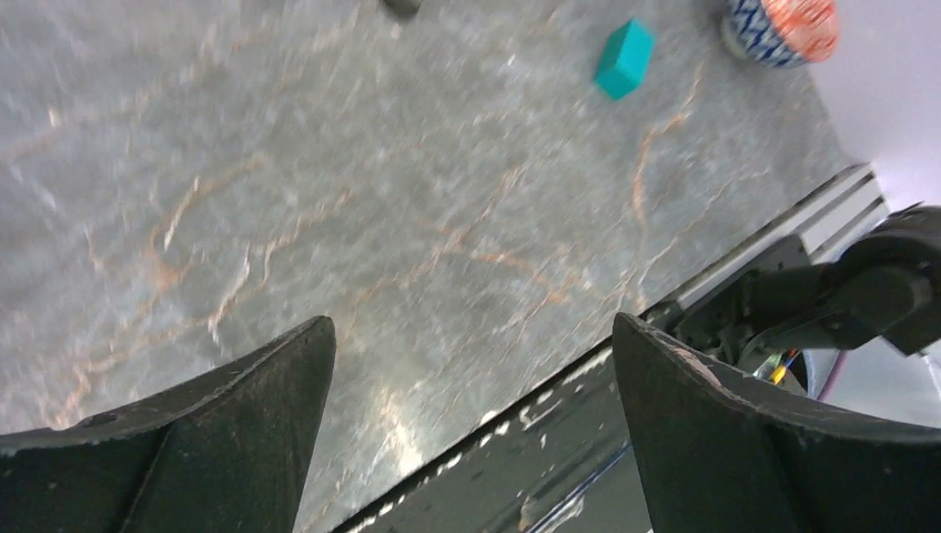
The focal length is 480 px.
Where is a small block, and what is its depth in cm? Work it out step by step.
Position in the image: (628, 49)
Edges: (604, 51), (645, 67)
Apparent size = sqrt((645 - 604)^2 + (67 - 51)^2) = 44 px
Real size: about 3.2 cm
Depth = focal length * real size / apparent size = 480 * 3.2 / 44 = 34.9 cm
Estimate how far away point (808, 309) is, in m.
0.327
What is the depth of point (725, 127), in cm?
42.0
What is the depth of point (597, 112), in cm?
34.6
